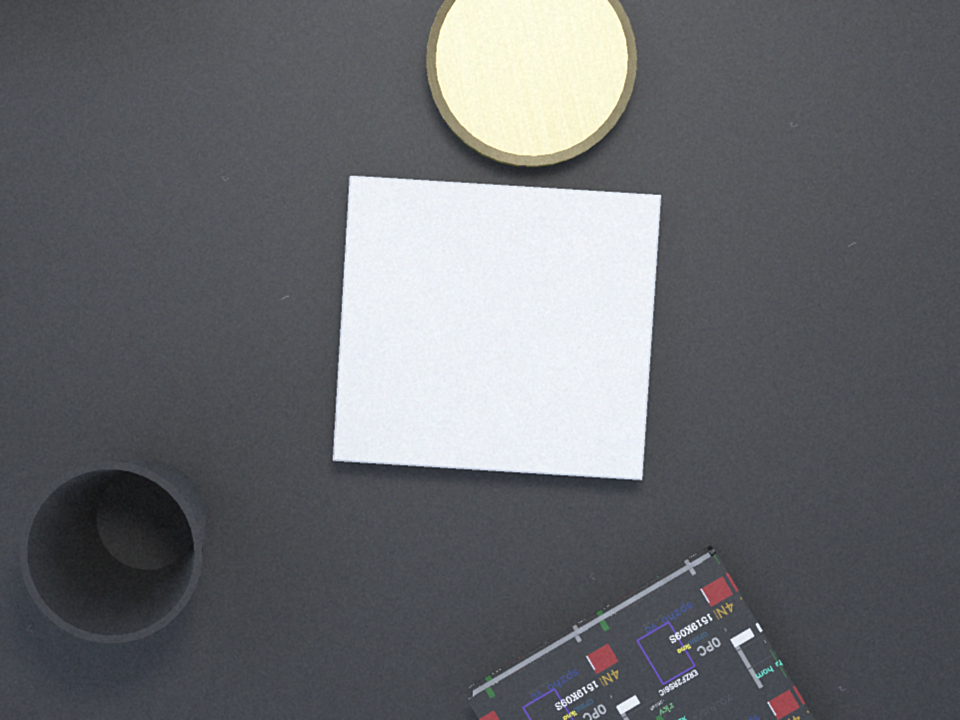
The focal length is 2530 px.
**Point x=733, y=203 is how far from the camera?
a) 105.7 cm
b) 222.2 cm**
a

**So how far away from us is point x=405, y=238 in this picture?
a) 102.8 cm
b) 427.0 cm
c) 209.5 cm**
a

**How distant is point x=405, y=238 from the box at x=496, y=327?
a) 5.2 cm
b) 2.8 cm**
a

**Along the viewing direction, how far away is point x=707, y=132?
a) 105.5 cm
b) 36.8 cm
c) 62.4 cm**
a

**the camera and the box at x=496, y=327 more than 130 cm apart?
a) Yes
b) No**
b

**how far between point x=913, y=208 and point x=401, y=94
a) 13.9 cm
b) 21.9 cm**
b

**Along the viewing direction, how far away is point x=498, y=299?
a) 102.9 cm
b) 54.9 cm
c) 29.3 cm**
a

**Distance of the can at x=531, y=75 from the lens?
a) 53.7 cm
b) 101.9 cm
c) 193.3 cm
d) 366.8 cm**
b

